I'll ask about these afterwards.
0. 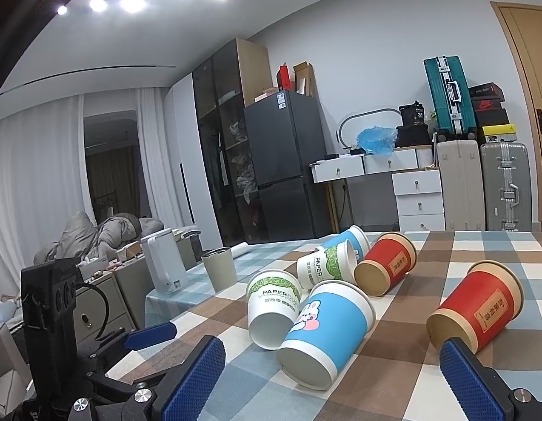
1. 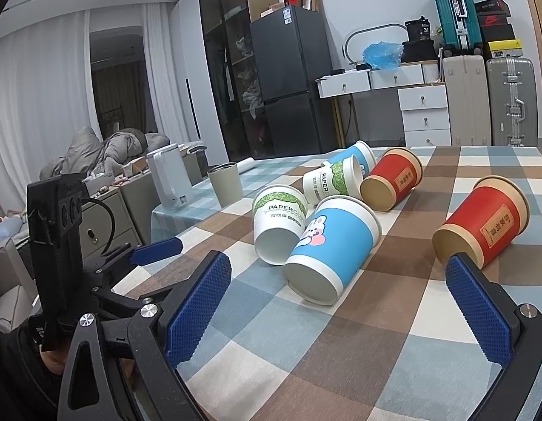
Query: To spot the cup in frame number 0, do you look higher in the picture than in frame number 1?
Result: no
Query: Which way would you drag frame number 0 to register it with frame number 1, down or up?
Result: up
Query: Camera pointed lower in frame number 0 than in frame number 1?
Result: no
